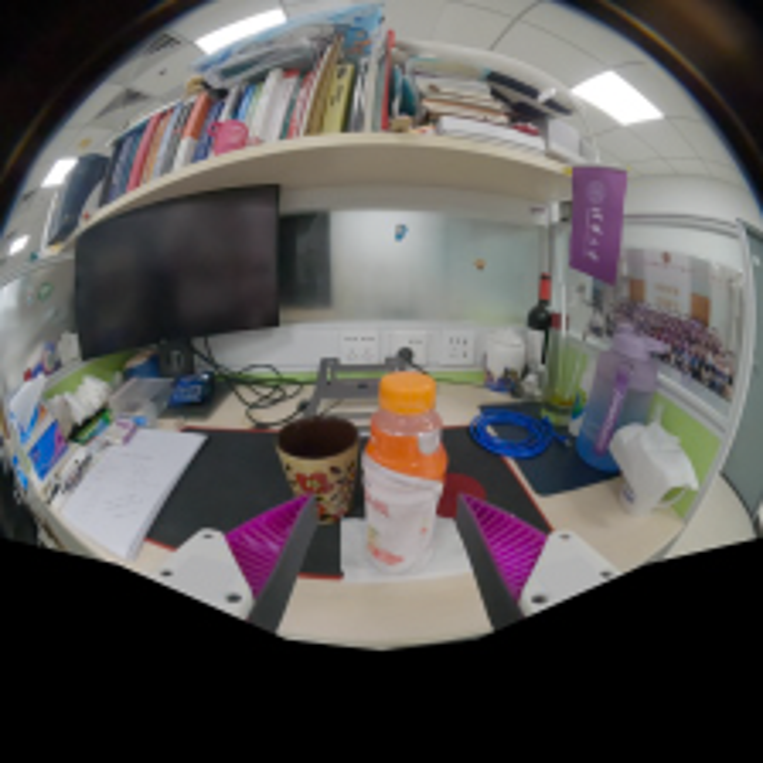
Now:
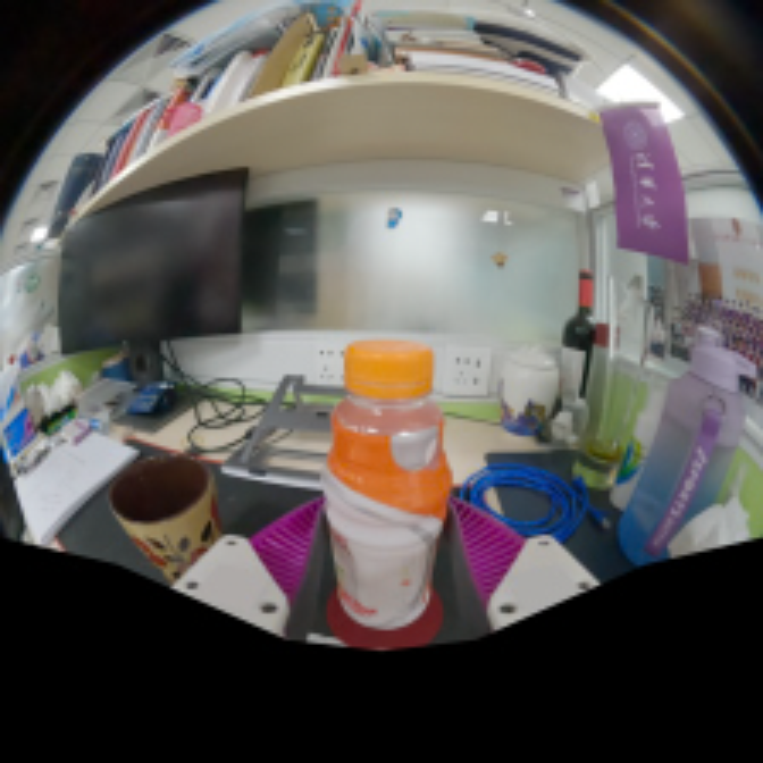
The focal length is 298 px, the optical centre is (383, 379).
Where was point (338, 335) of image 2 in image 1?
[359, 324]
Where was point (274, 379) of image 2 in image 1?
[305, 362]
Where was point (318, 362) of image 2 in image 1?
[344, 347]
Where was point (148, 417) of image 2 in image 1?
[195, 406]
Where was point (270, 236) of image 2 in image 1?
[297, 244]
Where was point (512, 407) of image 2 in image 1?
[493, 373]
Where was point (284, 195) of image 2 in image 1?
[308, 209]
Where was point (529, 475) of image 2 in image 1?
[511, 416]
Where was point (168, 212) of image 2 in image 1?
[203, 220]
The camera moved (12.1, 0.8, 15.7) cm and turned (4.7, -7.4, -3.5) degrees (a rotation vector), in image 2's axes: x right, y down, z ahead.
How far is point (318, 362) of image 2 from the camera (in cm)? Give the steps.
In image 1: (344, 347)
Lens distortion: small
With the camera's turn undone = (344, 347) rotated by (-4.7, 7.4, 3.5) degrees = (384, 371)
Disparity in x = 384 - 318 = 66 px
Pixels from centre = 384 - 383 = 1 px
Depth = (focal length * move right - pixels from centre * move ahead) / disparity = (298 * 12.1 - 1 * 15.7) / 66 = (3605.8 - 15.7) / 66 = 3590.1 / 66 = 54.4 cm
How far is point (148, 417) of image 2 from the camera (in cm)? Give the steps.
In image 1: (195, 406)
Lens distortion: too large to triangulate
Depth by eye ~ 44.6 cm
